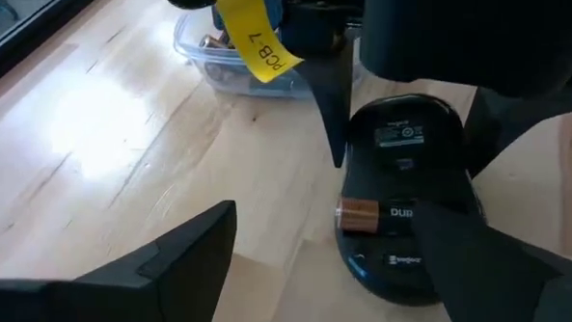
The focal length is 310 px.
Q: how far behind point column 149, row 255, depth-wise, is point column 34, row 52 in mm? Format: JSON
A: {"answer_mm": 276}
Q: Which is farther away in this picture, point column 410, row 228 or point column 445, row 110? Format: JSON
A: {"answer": "point column 445, row 110"}
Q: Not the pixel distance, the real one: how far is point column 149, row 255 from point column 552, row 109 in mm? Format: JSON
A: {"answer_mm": 143}
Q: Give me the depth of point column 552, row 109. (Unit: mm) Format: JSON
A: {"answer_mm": 114}
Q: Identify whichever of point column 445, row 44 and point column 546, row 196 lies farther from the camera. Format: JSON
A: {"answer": "point column 546, row 196"}
